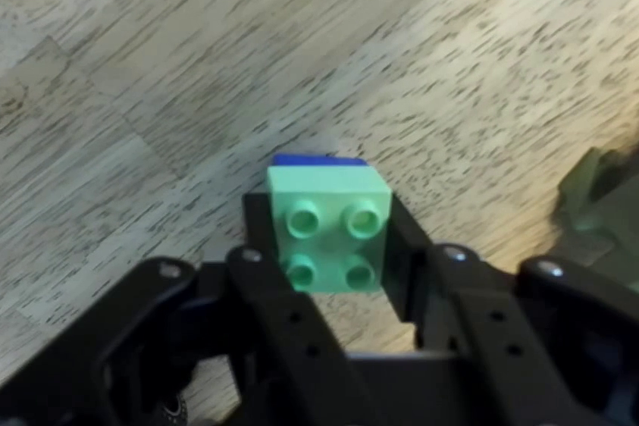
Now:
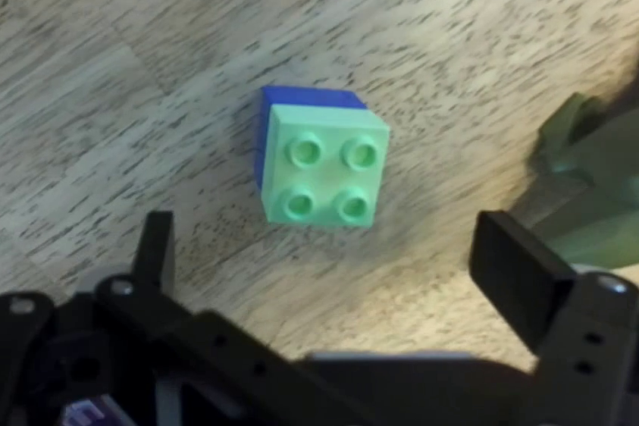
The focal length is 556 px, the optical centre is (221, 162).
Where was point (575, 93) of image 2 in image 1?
[592, 148]
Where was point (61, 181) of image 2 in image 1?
[83, 267]
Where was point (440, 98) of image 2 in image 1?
[452, 163]
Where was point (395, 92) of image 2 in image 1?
[407, 160]
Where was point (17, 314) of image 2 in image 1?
on the gripper
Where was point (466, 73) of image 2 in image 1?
[477, 136]
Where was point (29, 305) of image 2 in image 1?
on the gripper
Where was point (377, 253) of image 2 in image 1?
hidden
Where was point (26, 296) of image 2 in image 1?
on the gripper
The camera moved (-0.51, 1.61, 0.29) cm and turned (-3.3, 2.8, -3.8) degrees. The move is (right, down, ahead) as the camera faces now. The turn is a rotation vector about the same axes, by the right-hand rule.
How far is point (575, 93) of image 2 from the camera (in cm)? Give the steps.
Same point in image 1: (592, 148)
Lens distortion: small
With the camera's turn undone = (592, 148) rotated by (3.3, -2.8, 3.8) degrees = (556, 140)
Shift in y = 140 − 93 = 47 px
Pixels from centre = 140 − 162 = -22 px
Depth = (focal length × move down − pixels from centre × move ahead) ÷ shift = (556 × 1.61 − (-22) × 0.29) ÷ 47 = (895.16 − (-6.38)) ÷ 47 = 901.54 ÷ 47 = 19.2 cm
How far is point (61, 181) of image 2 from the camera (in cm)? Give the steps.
Same point in image 1: (83, 267)
Lens distortion: small
With the camera's turn undone = (83, 267) rotated by (3.3, -2.8, 3.8) degrees = (49, 225)
Shift in y = 225 − 181 = 44 px
Pixels from centre = 225 − 162 = 63 px
Depth = (focal length × move down − pixels from centre × move ahead) ÷ shift = (556 × 1.61 − 63 × 0.29) ÷ 44 = (895.16 − 18.27) ÷ 44 = 876.89 ÷ 44 = 19.9 cm
